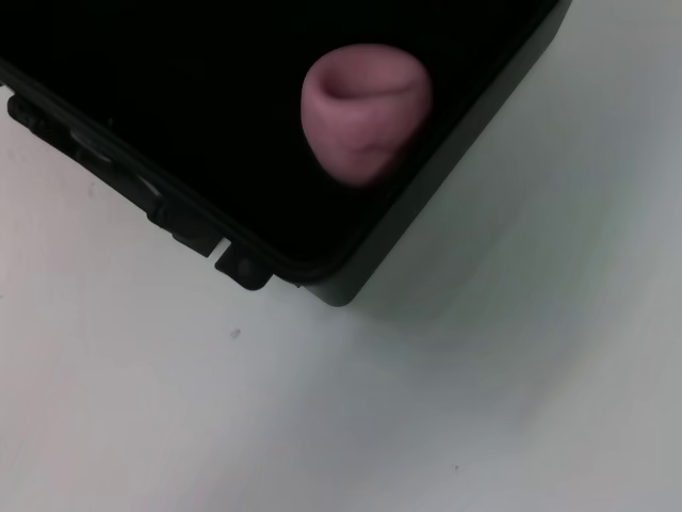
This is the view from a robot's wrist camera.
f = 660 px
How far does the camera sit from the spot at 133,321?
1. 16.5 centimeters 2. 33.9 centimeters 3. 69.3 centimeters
2
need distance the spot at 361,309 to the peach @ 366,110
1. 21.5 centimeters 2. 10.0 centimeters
2
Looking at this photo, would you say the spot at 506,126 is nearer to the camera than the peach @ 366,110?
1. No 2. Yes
1
